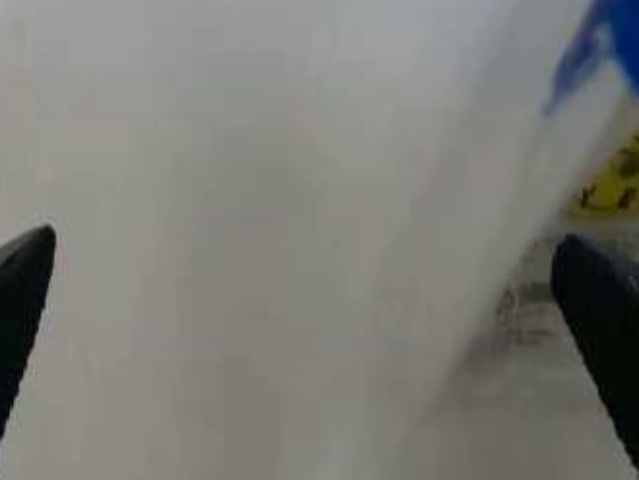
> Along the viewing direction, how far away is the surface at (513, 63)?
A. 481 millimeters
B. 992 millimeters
A.
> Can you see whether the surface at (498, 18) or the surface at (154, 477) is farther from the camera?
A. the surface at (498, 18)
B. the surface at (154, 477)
B.
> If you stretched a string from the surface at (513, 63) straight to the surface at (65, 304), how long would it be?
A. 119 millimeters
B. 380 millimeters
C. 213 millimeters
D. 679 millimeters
B.
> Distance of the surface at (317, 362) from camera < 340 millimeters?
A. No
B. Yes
A.
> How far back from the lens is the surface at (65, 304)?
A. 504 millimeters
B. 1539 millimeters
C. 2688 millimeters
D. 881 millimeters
A.
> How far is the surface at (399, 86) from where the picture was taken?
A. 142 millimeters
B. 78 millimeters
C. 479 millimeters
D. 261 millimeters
C.
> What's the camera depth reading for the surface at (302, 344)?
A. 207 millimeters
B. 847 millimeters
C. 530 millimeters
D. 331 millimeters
C.
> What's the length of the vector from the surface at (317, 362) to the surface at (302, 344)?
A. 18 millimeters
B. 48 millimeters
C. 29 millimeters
A.
